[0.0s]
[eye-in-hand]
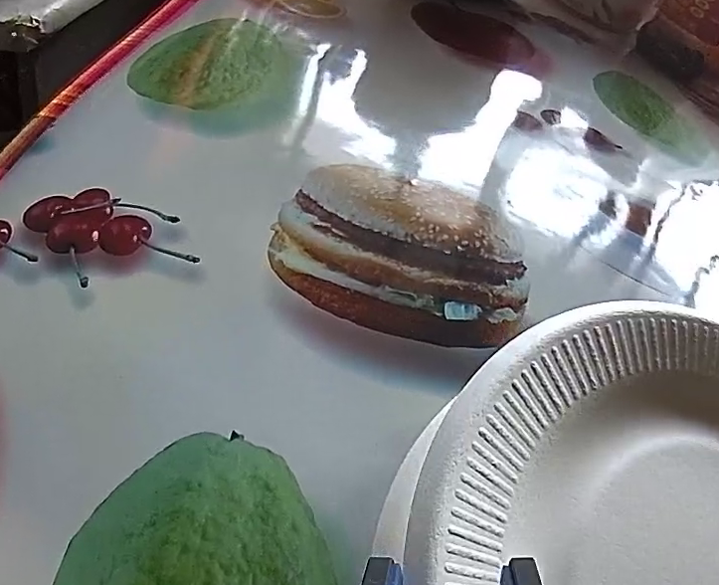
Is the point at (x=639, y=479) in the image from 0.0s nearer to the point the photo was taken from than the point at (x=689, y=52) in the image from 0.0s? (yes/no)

yes

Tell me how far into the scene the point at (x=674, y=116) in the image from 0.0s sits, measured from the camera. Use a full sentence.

Relative to the camera, the point at (x=674, y=116) in the image from 0.0s sits at a depth of 14.7 inches.

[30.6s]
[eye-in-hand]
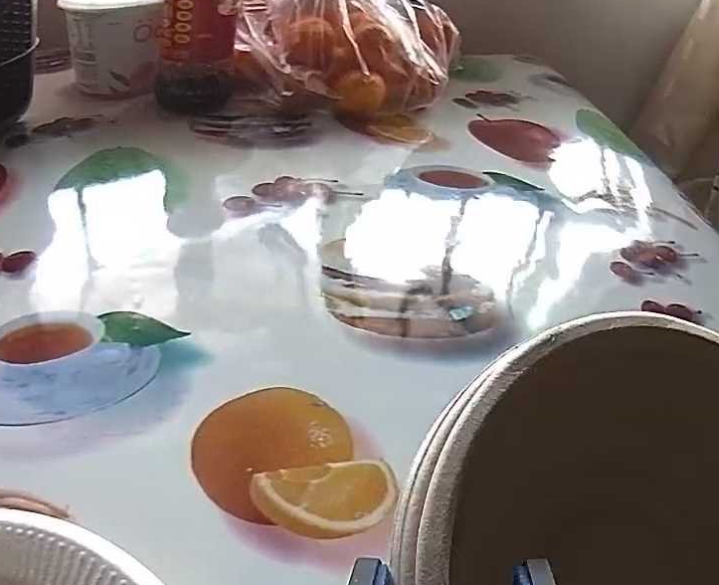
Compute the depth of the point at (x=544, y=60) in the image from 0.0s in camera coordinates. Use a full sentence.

The z-distance from the camera to the point at (x=544, y=60) in the image from 0.0s is 14.5 inches.

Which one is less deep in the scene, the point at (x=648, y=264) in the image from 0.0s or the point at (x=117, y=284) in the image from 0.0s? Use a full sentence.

Comparing the point at (x=648, y=264) in the image from 0.0s and the point at (x=117, y=284) in the image from 0.0s, the smaller distance from the camera belongs to the point at (x=117, y=284) in the image from 0.0s.

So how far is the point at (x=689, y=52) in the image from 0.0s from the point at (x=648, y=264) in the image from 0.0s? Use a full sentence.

Between the point at (x=689, y=52) in the image from 0.0s and the point at (x=648, y=264) in the image from 0.0s, the distance is 11.5 inches.

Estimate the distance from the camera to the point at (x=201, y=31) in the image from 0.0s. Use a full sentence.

The depth of the point at (x=201, y=31) in the image from 0.0s is 11.6 inches.

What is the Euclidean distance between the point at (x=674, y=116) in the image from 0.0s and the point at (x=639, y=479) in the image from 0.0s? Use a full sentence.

The segment joining the point at (x=674, y=116) in the image from 0.0s and the point at (x=639, y=479) in the image from 0.0s has a length of 12.6 inches.

